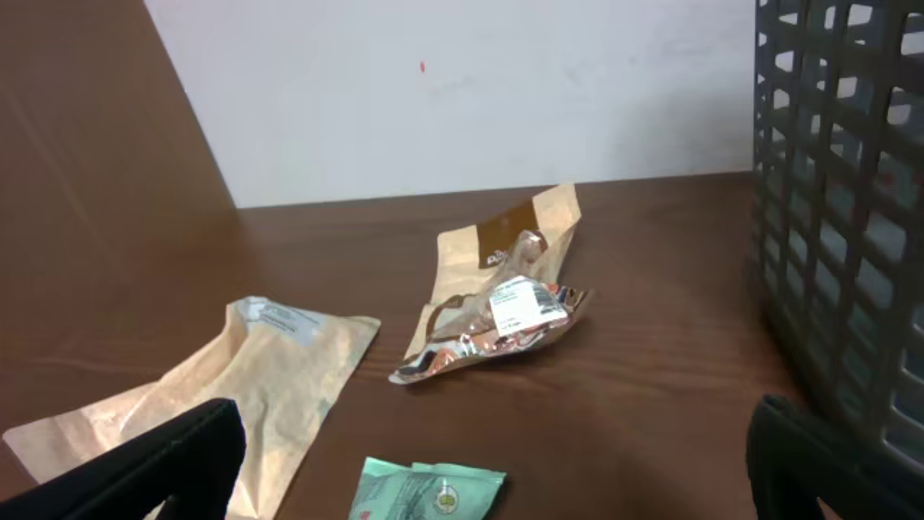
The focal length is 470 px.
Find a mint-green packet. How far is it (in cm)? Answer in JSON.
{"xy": [425, 491], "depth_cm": 23.2}
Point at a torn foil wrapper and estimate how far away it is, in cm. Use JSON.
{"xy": [498, 322], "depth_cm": 33.1}
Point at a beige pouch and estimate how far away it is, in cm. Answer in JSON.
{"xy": [283, 354], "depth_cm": 35.4}
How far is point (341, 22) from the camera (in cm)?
56.7
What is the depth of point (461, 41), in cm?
55.2
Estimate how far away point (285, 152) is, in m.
0.675
